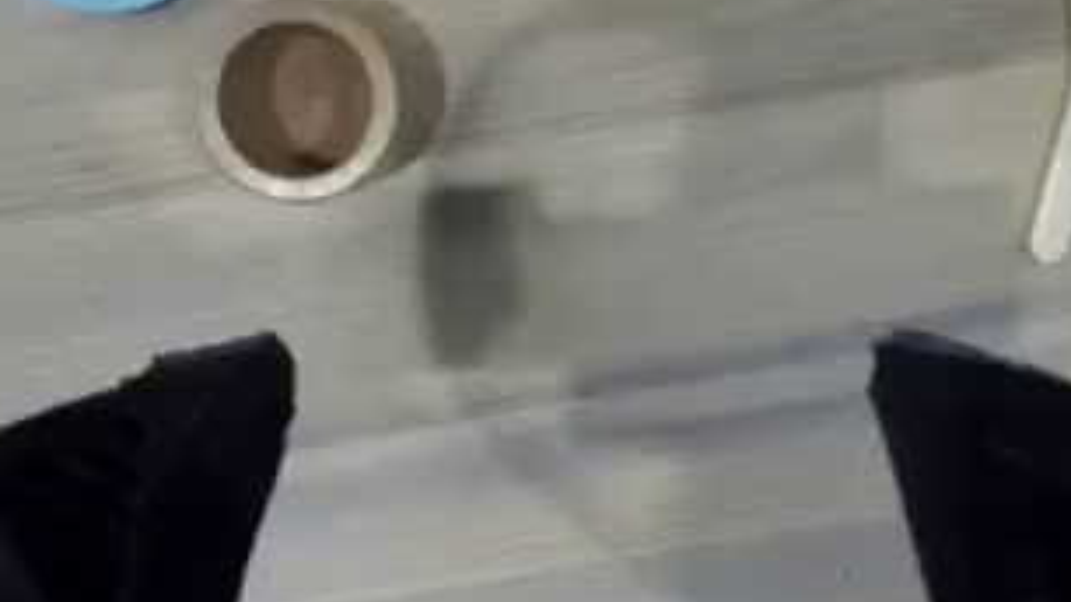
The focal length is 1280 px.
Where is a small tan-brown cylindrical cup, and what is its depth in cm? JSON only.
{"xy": [327, 82], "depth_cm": 38.3}
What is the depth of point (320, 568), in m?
0.435
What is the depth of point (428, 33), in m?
0.416
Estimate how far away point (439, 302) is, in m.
0.426
